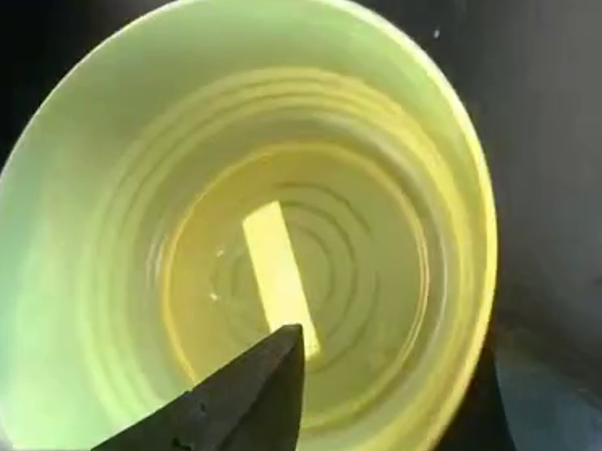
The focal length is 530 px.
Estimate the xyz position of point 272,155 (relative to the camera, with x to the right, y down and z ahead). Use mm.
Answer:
(-8, -21, 160)

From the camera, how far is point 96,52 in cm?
13.3

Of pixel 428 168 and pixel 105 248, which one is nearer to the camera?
pixel 428 168

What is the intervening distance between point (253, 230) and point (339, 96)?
46mm

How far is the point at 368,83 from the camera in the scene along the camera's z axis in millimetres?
132

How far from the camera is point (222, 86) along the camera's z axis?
5.80 inches

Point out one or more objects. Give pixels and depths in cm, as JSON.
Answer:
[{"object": "yellow bowl", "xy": [237, 251], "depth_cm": 15.8}]

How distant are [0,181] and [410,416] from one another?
112mm

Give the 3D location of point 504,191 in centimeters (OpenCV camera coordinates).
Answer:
(5.3, -0.9, 13.3)

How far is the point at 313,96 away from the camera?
145 millimetres

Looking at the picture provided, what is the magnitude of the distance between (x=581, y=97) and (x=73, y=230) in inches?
5.45

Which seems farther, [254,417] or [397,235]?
[397,235]

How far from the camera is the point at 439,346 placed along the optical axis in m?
0.12

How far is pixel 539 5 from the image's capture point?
14.1 cm

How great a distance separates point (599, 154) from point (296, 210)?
82mm

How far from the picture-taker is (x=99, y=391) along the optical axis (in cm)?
13.8

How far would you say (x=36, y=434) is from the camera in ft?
0.39

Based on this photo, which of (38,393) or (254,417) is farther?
(38,393)
